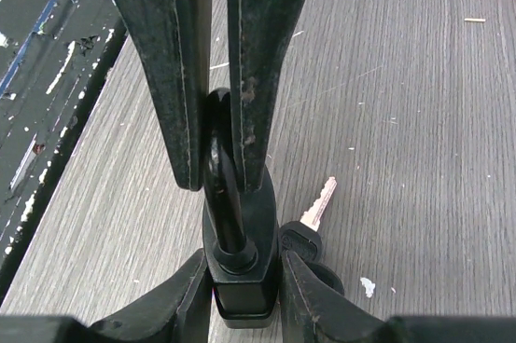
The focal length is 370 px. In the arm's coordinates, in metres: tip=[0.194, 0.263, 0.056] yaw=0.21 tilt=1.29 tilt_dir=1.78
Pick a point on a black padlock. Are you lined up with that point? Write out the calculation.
Black padlock: at (238, 266)
Going straight down, the gripper lands at: (246, 257)
Offset right in the picture ~ -0.001 m
Offset up in the picture ~ -0.014 m
Picture right, in the arm's axes = (cos(yaw), sin(yaw)) = (cos(0.21), sin(0.21)) = (0.978, 0.208)
Picture up, in the arm's axes = (-sin(yaw), cos(yaw)) = (-0.208, 0.978)
Move = offset right * picture right + offset up * picture up = -0.001 * (0.978, 0.208) + (-0.014) * (-0.208, 0.978) = (0.002, -0.014) m
New position = tip + move = (0.194, 0.263) + (0.002, -0.014) = (0.196, 0.249) m
Length of the move = sqrt(0.002**2 + (-0.014)**2) = 0.014 m
Lined up (within 0.02 m)? 0.014 < 0.02, so yes
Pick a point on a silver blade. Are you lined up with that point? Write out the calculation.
Silver blade: at (319, 202)
Going straight down, the gripper lands at: (246, 257)
Offset right in the picture ~ 0.039 m
Offset up in the picture ~ 0.046 m
Picture right, in the arm's axes = (cos(yaw), sin(yaw)) = (cos(0.21), sin(0.21)) = (0.978, 0.208)
Picture up, in the arm's axes = (-sin(yaw), cos(yaw)) = (-0.208, 0.978)
Move = offset right * picture right + offset up * picture up = 0.039 * (0.978, 0.208) + 0.046 * (-0.208, 0.978) = (0.029, 0.053) m
New position = tip + move = (0.194, 0.263) + (0.029, 0.053) = (0.223, 0.316) m
Length of the move = sqrt(0.029**2 + 0.053**2) = 0.060 m
Lined up (within 0.02 m)? 0.060 >= 0.02, so no
